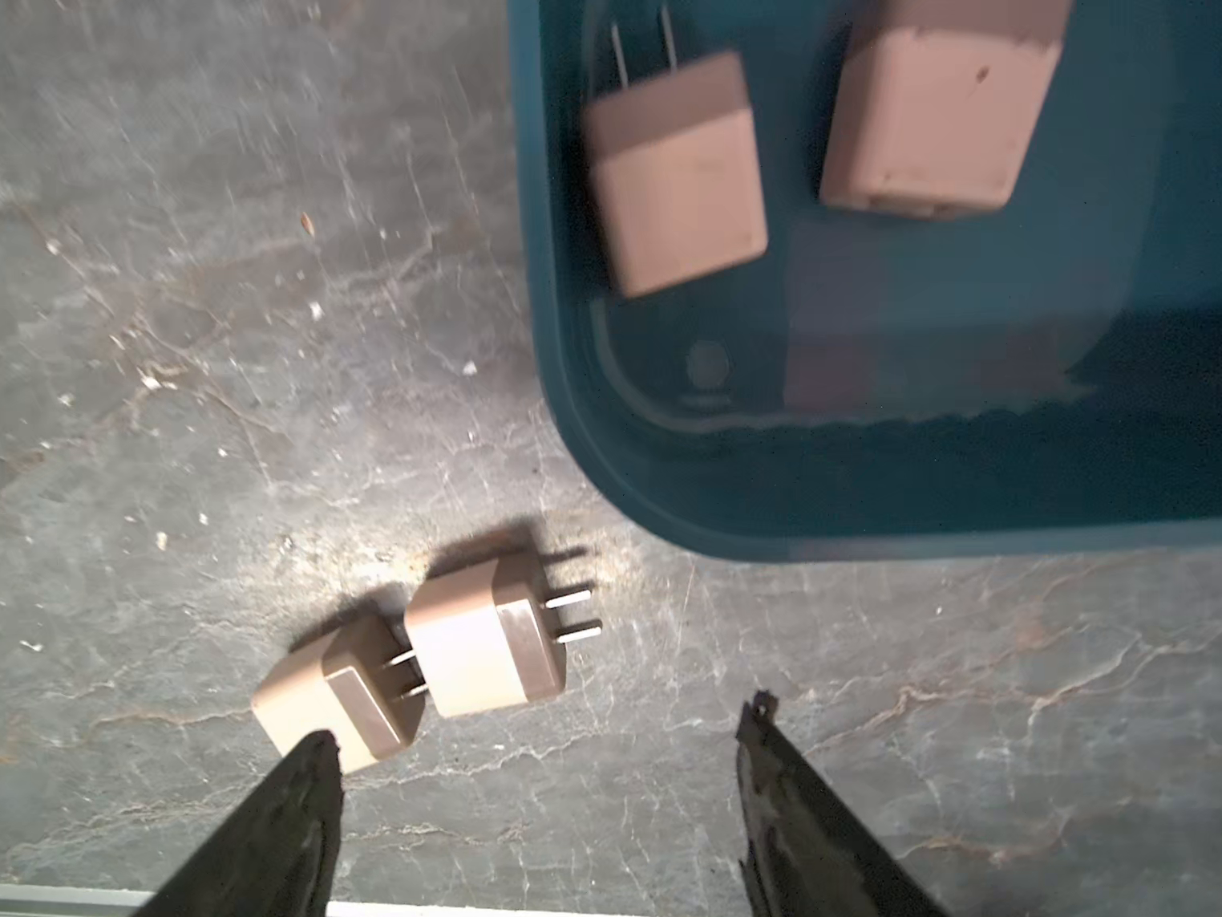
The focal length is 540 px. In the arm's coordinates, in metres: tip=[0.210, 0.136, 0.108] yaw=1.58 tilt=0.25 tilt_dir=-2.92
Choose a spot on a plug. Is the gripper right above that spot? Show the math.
Plug: at (669, 131)
Spot straight below the gripper: (552, 556)
Offset right in the image ≈ 0.028 m
Offset up in the image ≈ 0.118 m
Image right, in the arm's axes = (cos(yaw), sin(yaw)) = (cos(1.58), sin(1.58)) = (-0.009, 1.000)
Image up, in the arm's axes = (-sin(yaw), cos(yaw)) = (-1.000, -0.009)
Move = offset right * image right + offset up * image up = 0.028 * (-0.009, 1.000) + 0.118 * (-1.000, -0.009) = (-0.118, 0.027) m
New position = tip + move = (0.210, 0.136) + (-0.118, 0.027) = (0.092, 0.163) m
Length of the move = sqrt((-0.118)^2 + 0.027^2) = 0.121 m
Lined up (within 0.02 m)? 0.121 >= 0.02, so no
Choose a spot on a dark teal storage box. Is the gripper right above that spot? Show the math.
Dark teal storage box: at (1028, 379)
Spot straight below the gripper: (552, 556)
Offset right in the image ≈ 0.152 m
Offset up in the image ≈ 0.061 m
Image right, in the arm's axes = (cos(yaw), sin(yaw)) = (cos(1.58), sin(1.58)) = (-0.009, 1.000)
Image up, in the arm's axes = (-sin(yaw), cos(yaw)) = (-1.000, -0.009)
Move = offset right * image right + offset up * image up = 0.152 * (-0.009, 1.000) + 0.061 * (-1.000, -0.009) = (-0.062, 0.151) m
New position = tip + move = (0.210, 0.136) + (-0.062, 0.151) = (0.148, 0.287) m
Length of the move = sqrt((-0.062)^2 + 0.151^2) = 0.163 m
Lined up (within 0.02 m)? 0.163 >= 0.02, so no
